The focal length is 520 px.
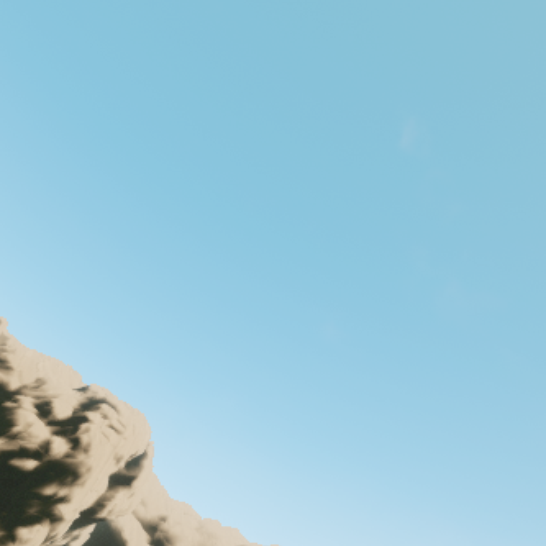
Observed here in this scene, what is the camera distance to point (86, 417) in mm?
49249

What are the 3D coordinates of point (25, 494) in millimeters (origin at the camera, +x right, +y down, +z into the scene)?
(-21215, 18805, 42857)

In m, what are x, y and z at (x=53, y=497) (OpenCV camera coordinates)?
(-19.30, 19.53, 44.06)

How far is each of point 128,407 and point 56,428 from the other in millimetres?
11888

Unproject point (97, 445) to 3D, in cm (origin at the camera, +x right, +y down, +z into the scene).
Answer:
(-1655, 1601, 4740)

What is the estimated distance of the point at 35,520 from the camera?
1687 inches

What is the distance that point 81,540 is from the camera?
5717 cm

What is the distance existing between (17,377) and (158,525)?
3364cm

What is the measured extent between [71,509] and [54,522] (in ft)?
5.29

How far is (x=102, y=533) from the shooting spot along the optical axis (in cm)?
6599

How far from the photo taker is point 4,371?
51.2 meters

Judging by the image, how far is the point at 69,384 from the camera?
229ft

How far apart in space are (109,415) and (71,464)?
708cm

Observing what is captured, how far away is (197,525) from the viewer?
75.8 metres

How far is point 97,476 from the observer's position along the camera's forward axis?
47.2 metres

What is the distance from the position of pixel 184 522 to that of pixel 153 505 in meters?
5.11

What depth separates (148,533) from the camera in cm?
7068
